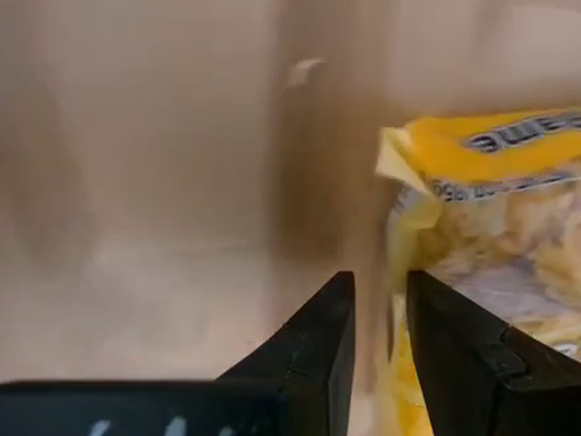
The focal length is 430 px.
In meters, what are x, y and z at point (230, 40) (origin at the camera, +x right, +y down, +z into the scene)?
(-0.010, -0.032, 0.079)

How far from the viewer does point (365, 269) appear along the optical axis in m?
0.12

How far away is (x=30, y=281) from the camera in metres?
0.09

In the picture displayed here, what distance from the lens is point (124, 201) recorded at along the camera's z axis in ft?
0.29

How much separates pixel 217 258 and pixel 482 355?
60mm

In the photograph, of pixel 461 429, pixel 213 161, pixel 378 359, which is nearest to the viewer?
pixel 461 429

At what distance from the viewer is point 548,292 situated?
98 mm

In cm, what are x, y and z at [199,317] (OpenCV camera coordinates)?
(-2.1, 2.4, 10.6)

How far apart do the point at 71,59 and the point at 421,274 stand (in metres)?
0.08

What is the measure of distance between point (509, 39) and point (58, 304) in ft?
0.38

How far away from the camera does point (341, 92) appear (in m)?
0.09

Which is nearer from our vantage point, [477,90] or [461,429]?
[461,429]

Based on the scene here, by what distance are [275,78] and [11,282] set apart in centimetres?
6.4

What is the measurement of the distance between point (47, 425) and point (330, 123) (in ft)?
0.24

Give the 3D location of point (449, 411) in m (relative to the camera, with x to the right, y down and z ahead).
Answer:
(0.028, 0.035, 0.074)

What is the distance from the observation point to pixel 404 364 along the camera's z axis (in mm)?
103

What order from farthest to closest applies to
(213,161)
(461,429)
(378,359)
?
(378,359), (213,161), (461,429)

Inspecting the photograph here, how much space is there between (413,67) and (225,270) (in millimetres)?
62

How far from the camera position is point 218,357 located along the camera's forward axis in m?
0.11

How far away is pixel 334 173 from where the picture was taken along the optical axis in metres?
0.10

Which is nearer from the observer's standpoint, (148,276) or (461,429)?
(461,429)

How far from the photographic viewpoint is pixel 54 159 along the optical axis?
80 millimetres

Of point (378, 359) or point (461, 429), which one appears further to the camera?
point (378, 359)
